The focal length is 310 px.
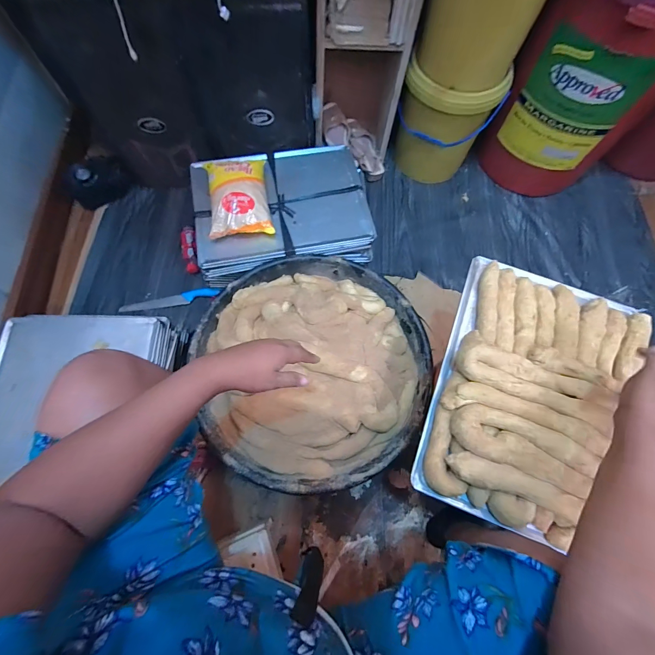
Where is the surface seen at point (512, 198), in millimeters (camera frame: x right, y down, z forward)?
(655, -452, 1065)

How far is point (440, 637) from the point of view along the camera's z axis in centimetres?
32.1

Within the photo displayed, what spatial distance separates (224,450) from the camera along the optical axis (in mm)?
655

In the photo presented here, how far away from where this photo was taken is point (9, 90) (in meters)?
0.80

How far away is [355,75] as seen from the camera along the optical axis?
38.87 inches

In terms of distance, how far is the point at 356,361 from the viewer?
0.69m

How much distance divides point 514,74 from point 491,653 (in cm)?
118.2

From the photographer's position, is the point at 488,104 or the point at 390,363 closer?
the point at 390,363

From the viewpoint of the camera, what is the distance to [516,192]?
1065 mm

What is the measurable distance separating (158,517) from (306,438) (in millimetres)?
323

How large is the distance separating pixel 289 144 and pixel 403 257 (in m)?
0.48

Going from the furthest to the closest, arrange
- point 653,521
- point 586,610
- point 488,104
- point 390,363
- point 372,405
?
point 488,104
point 390,363
point 372,405
point 653,521
point 586,610

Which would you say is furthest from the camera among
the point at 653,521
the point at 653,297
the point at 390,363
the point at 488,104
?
the point at 653,297

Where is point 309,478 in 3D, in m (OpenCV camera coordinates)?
(-0.036, 0.323, 0.656)

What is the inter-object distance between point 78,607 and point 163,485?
0.400 feet

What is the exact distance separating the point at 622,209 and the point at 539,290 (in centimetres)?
84.7

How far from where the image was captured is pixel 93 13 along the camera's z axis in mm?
659

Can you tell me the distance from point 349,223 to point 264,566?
2.517 ft

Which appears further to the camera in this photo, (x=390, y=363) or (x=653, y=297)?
(x=653, y=297)

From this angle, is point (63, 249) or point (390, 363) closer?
point (390, 363)

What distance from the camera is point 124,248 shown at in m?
0.98

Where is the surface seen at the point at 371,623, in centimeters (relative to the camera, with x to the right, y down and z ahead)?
(5.5, 36.1, 37.1)

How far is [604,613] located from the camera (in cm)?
24.6
